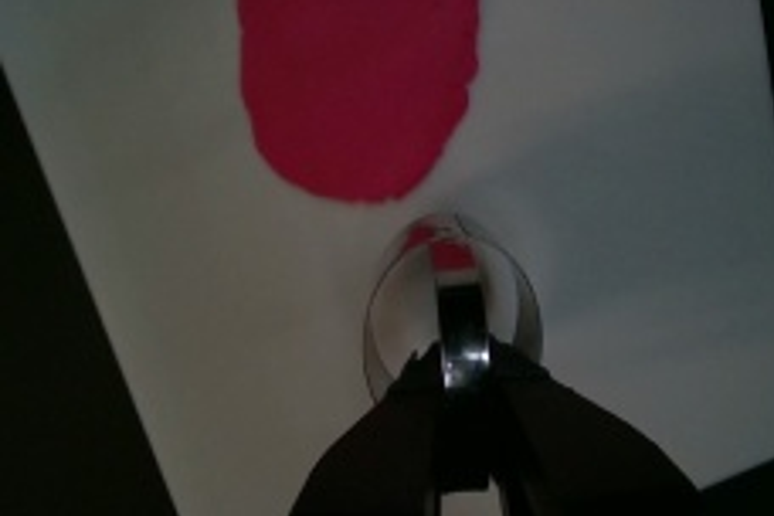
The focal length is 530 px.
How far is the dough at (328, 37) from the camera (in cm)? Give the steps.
Physical size ≈ 8.1 cm
Endpoints: (242, 37), (476, 37)
Apparent size = 476 - 242 = 234 px
Distance from the camera = focal length * physical size / apparent size = 530 * 8.1 / 234 = 18.3 cm
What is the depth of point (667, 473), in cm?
7.8
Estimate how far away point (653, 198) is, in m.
0.203
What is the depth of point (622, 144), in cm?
19.8
